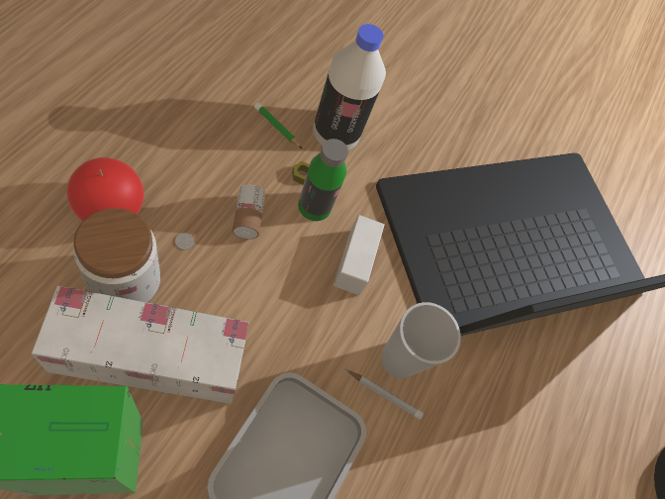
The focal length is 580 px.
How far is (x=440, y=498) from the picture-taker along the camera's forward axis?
0.635 metres

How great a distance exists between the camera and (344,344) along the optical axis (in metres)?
0.690

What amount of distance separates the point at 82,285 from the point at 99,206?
9.5 cm

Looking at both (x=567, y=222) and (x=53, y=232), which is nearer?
(x=53, y=232)

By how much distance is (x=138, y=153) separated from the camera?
74.4 cm

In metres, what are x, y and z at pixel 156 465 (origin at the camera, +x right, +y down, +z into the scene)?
(-0.180, 0.221, 0.590)

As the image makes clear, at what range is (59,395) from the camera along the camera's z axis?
446 mm

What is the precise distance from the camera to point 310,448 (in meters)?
0.626

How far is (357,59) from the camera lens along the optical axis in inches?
26.87

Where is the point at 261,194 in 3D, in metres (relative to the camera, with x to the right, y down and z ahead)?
(-0.089, -0.069, 0.724)

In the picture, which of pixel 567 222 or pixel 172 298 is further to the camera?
pixel 567 222

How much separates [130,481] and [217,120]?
18.64 inches

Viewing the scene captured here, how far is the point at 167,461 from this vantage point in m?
0.594

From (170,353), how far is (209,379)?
0.046 metres

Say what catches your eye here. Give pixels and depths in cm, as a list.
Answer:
- laptop (517,242): 79.4 cm
- pencil (387,395): 66.5 cm
- battery (248,212): 70.3 cm
- cup (424,339): 67.5 cm

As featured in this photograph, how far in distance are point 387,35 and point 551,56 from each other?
0.979 feet

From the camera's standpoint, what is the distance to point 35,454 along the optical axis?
425 mm

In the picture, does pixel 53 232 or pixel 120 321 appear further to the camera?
pixel 53 232
